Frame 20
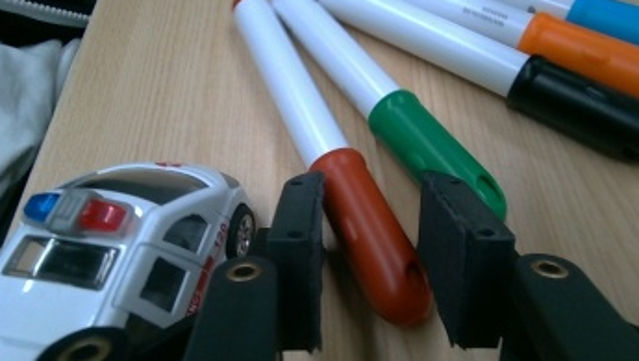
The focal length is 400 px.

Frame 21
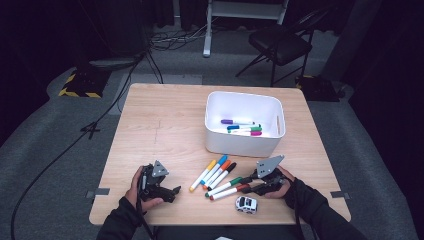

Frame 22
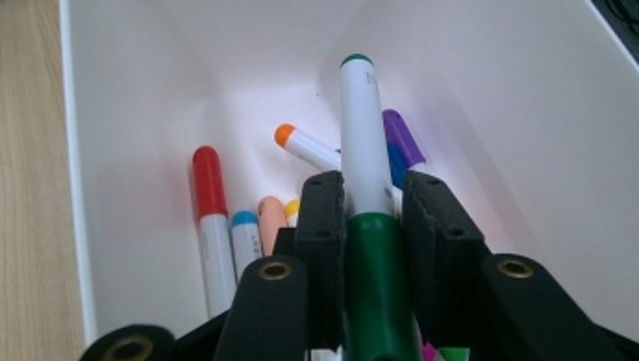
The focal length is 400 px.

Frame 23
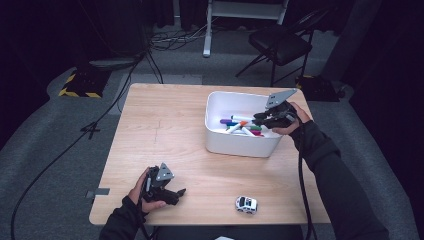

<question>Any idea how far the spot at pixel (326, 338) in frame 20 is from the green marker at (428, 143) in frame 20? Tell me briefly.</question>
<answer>Best guess: 5.4 cm.</answer>
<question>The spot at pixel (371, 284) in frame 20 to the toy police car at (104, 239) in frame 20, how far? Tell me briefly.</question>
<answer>Close to 5.2 cm.</answer>
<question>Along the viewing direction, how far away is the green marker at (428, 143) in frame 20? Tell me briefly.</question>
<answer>I'd say 9.4 cm.</answer>
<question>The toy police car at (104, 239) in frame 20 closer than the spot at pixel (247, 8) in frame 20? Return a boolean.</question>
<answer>true</answer>
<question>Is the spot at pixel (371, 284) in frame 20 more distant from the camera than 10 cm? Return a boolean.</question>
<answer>false</answer>
